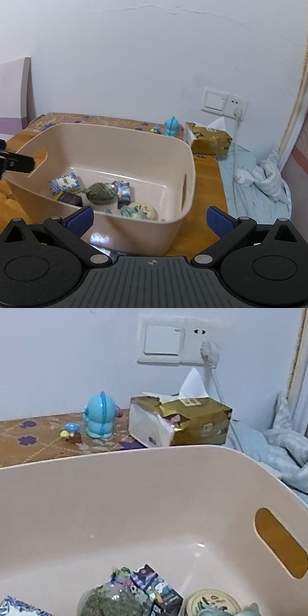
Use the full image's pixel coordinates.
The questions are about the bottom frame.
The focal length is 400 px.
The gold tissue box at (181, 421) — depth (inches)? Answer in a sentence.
Measured from the camera, the gold tissue box at (181, 421) is 22.7 inches away.

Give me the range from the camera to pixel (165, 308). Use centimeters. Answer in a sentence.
In this image, the depth of pixel (165, 308) is roughly 67.8 centimeters.

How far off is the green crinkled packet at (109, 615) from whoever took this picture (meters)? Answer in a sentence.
The green crinkled packet at (109, 615) sits 0.303 meters from the camera.

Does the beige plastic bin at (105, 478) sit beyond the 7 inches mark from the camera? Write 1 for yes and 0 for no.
1

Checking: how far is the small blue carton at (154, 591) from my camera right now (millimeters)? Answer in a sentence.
Measured from the camera, the small blue carton at (154, 591) is 341 millimeters away.

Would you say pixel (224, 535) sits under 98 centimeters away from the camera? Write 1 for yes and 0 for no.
1

